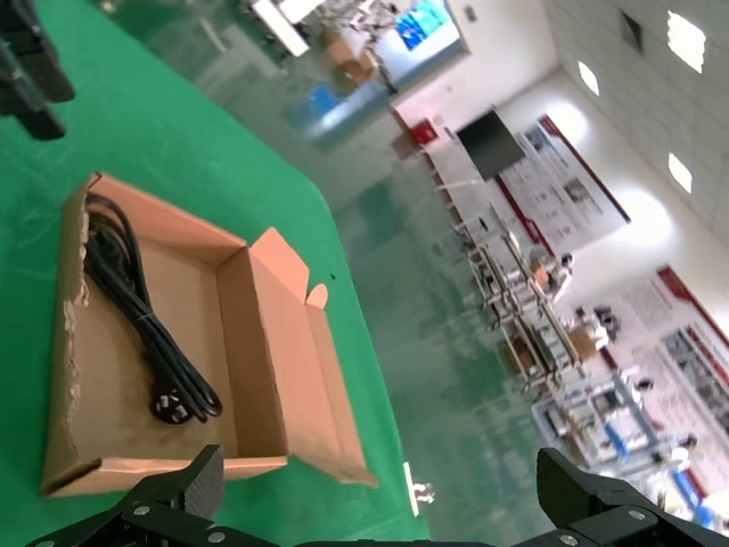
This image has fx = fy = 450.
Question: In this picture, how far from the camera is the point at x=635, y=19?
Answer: Maybe 4.56 m.

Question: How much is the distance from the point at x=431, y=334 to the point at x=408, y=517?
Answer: 3.03 m

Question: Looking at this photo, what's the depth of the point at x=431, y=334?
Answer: 3.63 m.

